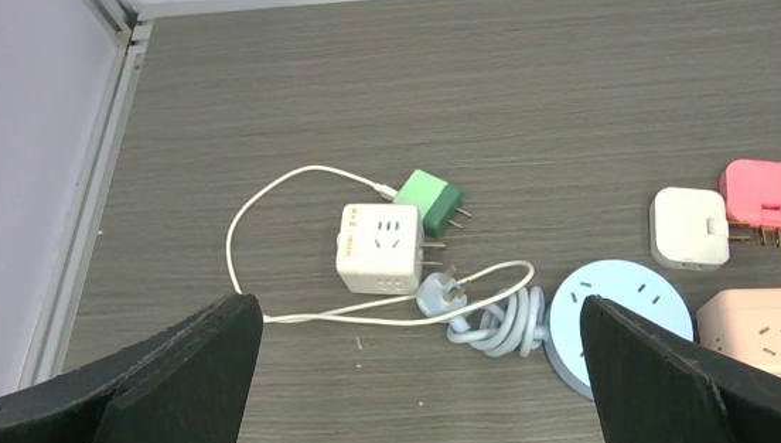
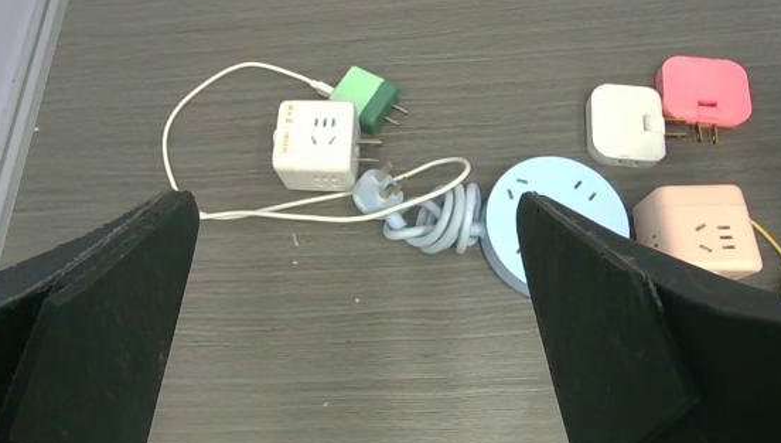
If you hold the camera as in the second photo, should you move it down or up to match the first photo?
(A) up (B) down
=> A
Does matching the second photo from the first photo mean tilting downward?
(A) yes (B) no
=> A
